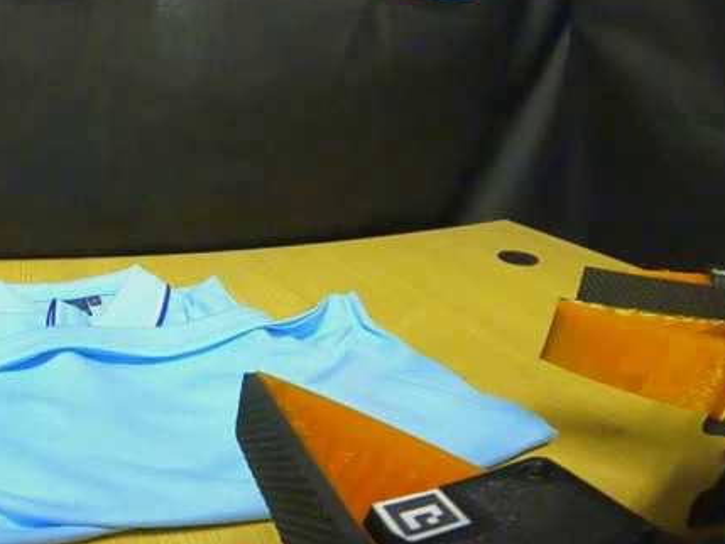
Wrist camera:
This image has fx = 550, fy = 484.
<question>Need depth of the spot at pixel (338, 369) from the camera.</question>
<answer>36.0 cm, roughly.</answer>
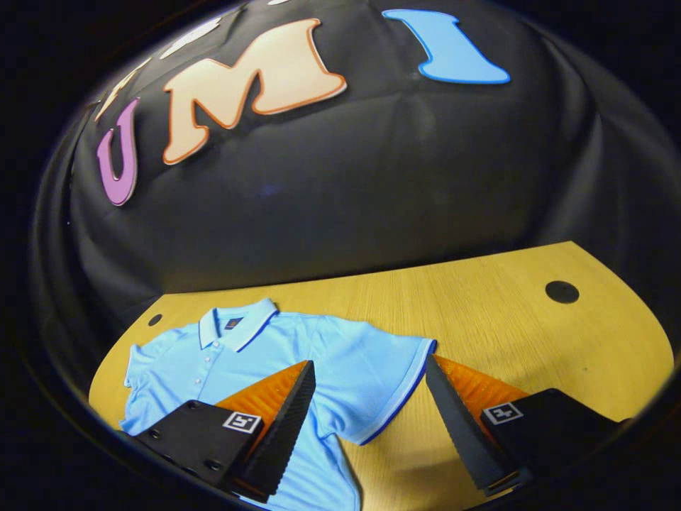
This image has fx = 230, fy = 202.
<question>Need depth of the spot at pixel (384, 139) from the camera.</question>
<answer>30.2 cm, roughly.</answer>
